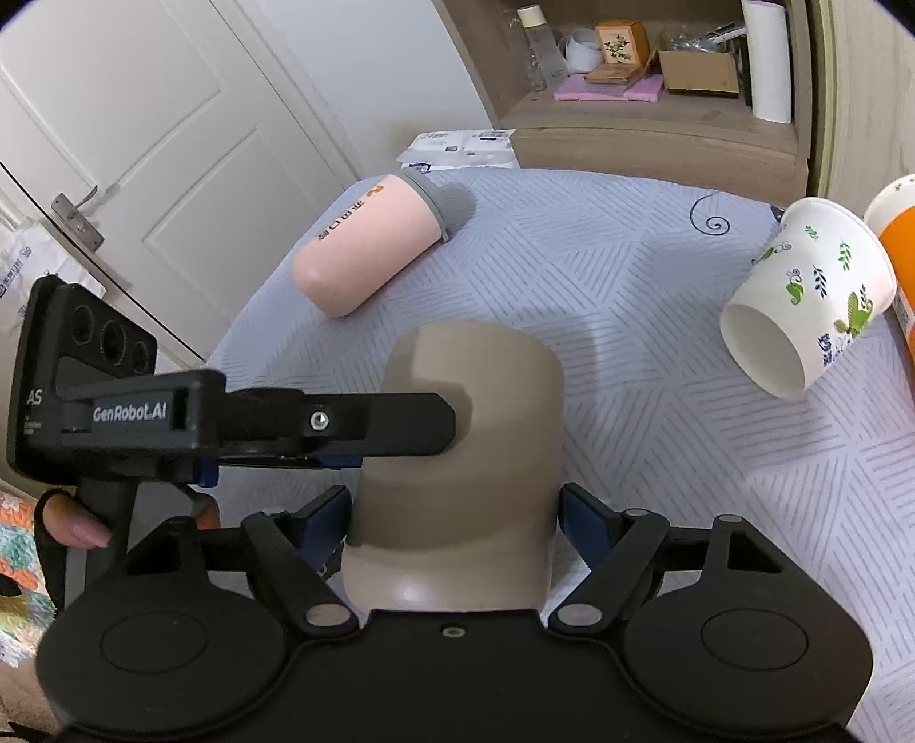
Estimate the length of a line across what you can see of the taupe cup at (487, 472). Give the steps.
Real size ~ 6.2 cm
Endpoints: (366, 459), (561, 481)
Size in pixels = sqrt((561 - 366)**2 + (481 - 459)**2) = 196 px
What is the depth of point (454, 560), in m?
0.112
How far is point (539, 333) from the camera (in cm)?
23.4
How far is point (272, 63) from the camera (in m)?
0.963
